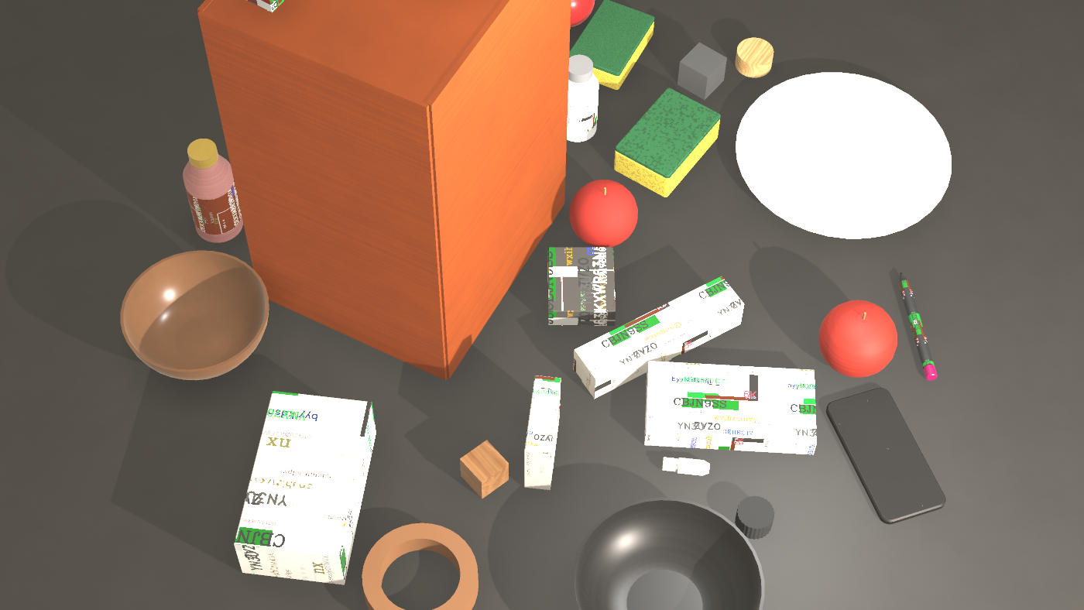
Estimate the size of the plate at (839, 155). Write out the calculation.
Real size ≈ 23.9 cm
Edges: (736, 155), (950, 155)
Size in pixels = 950 - 736 = 214 px
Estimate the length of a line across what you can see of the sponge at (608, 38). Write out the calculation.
Real size ≈ 7.3 cm
Edges: (587, 25), (638, 57)
Size in pixels = √((638 - 587)² + (57 - 25)²) = 60 px
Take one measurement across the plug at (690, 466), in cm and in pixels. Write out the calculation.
Real size ≈ 4.5 cm
Edges: (663, 463), (708, 468)
Size in pixels = √((708 - 663)² + (468 - 463)²) = 45 px
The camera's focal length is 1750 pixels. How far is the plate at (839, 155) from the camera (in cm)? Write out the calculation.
Depth = focal length · real size / size in pixels = 1750 · 23.9 / 214 = 195.4 cm
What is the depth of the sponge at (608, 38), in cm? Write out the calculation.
Depth = focal length · real size / size in pixels = 1750 · 7.3 / 60 = 212.9 cm
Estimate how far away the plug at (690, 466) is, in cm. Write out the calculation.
Depth = focal length · real size / size in pixels = 1750 · 4.5 / 45 = 175.0 cm
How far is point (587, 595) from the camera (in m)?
1.639
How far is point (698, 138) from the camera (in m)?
1.934
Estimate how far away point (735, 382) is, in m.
1.771
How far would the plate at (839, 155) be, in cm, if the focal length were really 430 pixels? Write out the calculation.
Depth = focal length · real size / size in pixels = 430 · 23.9 / 214 = 48.0 cm
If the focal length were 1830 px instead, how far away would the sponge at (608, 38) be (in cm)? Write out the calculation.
Depth = focal length · real size / size in pixels = 1830 · 7.3 / 60 = 222.7 cm
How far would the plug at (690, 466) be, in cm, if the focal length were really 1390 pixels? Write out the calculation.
Depth = focal length · real size / size in pixels = 1390 · 4.5 / 45 = 139.0 cm
